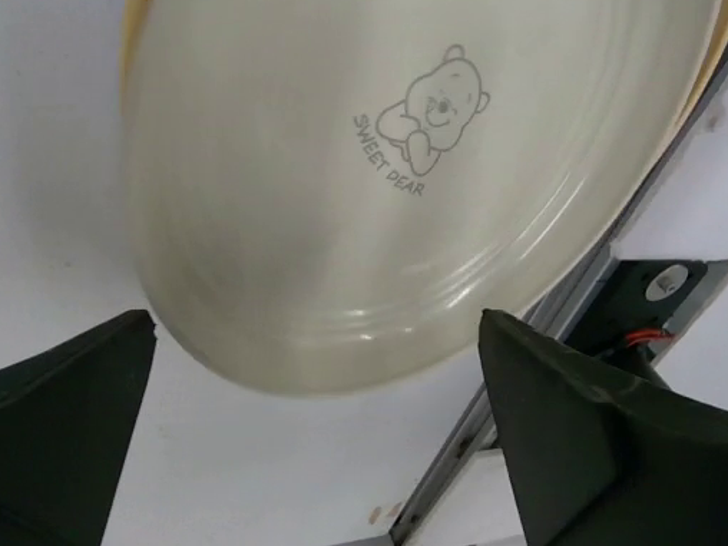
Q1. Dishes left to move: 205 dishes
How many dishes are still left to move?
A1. 205 dishes

Q2. Can you tell me whether the spot at (533, 317) or the spot at (530, 250) is closer to the camera?
A2. the spot at (530, 250)

Q3. What's the z-distance of the cream plate seen at (432, 125) from the camera?
A3. about 0.222 metres

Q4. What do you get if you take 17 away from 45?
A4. Taking 17 away from 45 leaves 28.

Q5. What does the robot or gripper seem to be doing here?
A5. It seems to be reaching for or handling a dish.

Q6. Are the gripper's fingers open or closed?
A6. The fingers are open, with a wide gap between them.

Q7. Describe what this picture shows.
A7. Two dark gripper fingers are near a shiny, pale dish with a cartoon bear printed on it, which sits over a white surface beside a metal rail and some red wiring.

